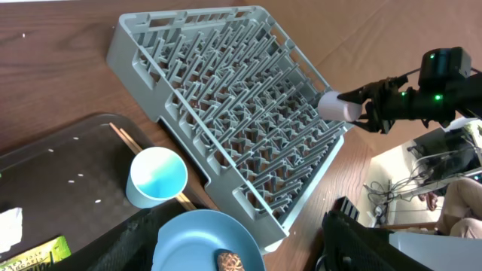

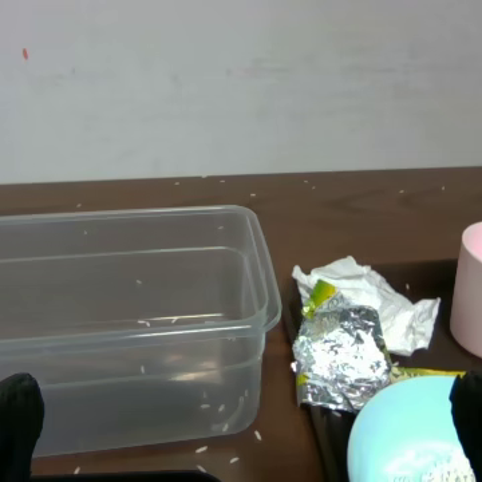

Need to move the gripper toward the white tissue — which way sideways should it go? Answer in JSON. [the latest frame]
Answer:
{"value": "right"}
